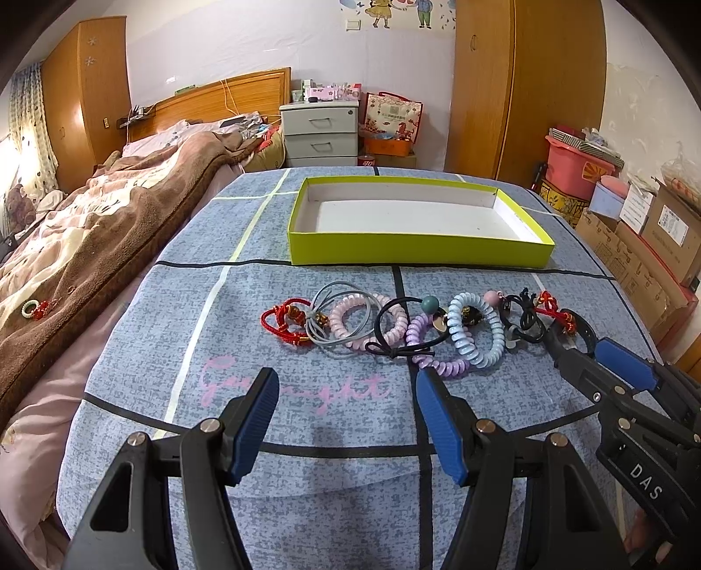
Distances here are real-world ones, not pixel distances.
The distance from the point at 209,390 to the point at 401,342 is 134 millimeters.
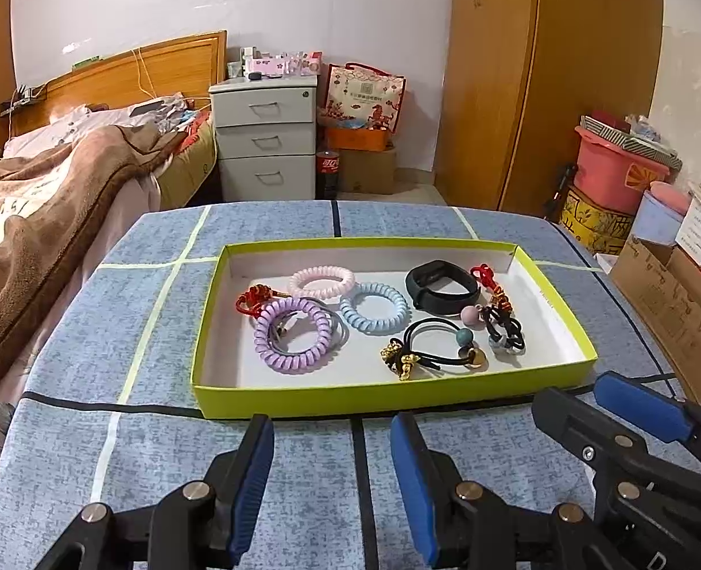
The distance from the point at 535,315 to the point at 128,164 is 864 millimeters.
